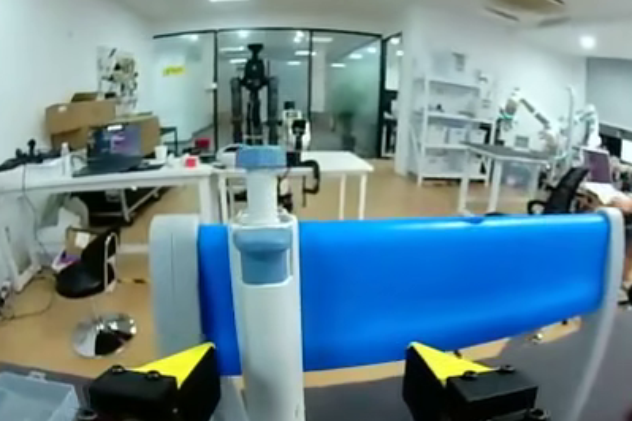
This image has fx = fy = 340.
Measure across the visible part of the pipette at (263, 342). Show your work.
Physical size ≈ 2.3 cm
Edges: (238, 343), (302, 341)
Apparent size = √((302 - 238)² + (343 - 341)²) = 64 px
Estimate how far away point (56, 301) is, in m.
1.637
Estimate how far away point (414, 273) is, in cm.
14.9
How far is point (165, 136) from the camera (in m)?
4.237
